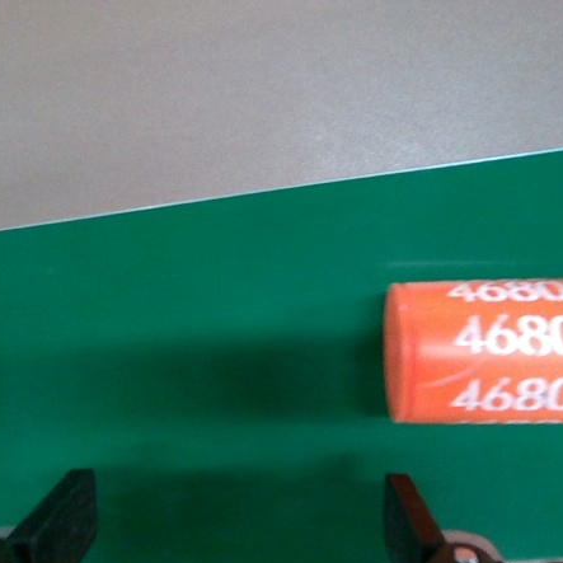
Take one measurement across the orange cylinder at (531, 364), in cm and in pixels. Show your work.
Real size ~ 4.3 cm
Opposite edges: (531, 280), (531, 422)
Size in the image = 422 - 280 = 142 px
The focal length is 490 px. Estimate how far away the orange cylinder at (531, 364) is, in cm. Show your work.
Depth = focal length * real size / size in the image = 490 * 4.3 / 142 = 14.8 cm
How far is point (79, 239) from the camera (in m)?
0.189
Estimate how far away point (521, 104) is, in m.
0.235
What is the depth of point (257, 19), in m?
0.245
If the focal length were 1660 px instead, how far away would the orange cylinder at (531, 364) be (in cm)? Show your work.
Depth = focal length * real size / size in the image = 1660 * 4.3 / 142 = 50.3 cm
